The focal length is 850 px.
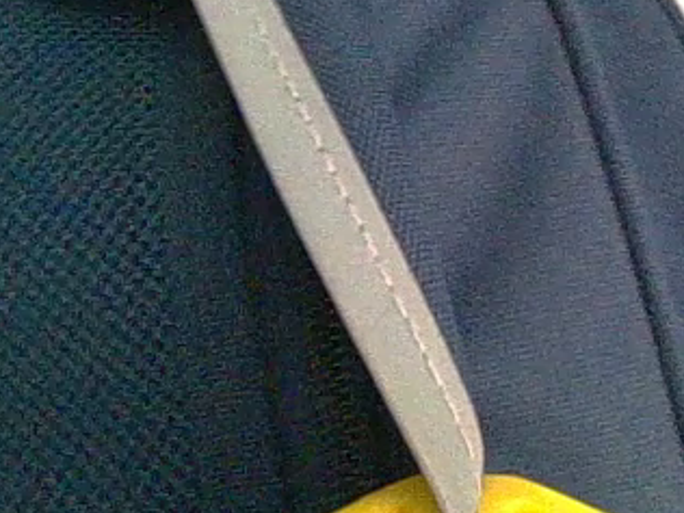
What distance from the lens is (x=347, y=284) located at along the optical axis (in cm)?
8.6

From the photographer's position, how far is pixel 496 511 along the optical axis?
0.08 m

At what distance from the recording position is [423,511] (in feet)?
0.27

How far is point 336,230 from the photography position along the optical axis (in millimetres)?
87
